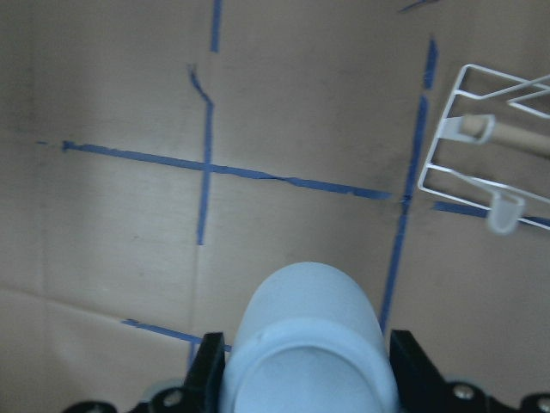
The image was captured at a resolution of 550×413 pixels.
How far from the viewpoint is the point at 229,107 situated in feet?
1.528

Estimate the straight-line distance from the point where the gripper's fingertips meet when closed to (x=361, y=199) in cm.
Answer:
30.7

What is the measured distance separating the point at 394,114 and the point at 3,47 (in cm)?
51.4

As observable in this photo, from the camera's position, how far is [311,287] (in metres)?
0.161

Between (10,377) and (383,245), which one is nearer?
(383,245)

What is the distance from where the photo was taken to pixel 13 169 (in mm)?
561

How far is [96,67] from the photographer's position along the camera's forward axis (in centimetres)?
49.7

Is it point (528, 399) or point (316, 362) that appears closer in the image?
point (528, 399)

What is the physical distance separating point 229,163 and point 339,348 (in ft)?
1.214

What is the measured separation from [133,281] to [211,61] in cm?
31.1

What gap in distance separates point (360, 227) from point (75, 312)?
0.437m

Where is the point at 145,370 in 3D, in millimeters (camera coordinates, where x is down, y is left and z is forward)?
(241, 195, 574)

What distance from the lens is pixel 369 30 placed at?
41.2 cm

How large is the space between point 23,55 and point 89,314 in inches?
14.43

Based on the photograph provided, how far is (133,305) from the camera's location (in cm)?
55.6

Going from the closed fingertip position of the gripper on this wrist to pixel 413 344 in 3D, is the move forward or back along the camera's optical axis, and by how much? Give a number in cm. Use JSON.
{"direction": "back", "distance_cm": 2.1}

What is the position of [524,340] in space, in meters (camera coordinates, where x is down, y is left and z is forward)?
(0.150, -0.268, 0.434)

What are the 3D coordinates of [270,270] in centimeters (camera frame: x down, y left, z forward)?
(8.3, 1.2, 49.4)

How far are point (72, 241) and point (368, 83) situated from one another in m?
0.449

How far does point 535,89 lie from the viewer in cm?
38.4

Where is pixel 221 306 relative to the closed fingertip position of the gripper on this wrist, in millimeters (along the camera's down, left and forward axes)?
(75, 88, 362)

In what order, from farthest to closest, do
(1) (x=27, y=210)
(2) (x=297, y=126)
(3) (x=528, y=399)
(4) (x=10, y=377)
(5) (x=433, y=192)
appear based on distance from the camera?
(4) (x=10, y=377)
(1) (x=27, y=210)
(2) (x=297, y=126)
(5) (x=433, y=192)
(3) (x=528, y=399)

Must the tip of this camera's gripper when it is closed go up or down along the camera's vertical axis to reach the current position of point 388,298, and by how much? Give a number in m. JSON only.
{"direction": "down", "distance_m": 0.051}

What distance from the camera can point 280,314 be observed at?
0.468ft

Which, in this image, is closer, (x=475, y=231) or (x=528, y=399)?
(x=528, y=399)

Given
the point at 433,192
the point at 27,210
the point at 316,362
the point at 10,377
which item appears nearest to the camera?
the point at 316,362

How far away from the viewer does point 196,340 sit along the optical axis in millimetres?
541
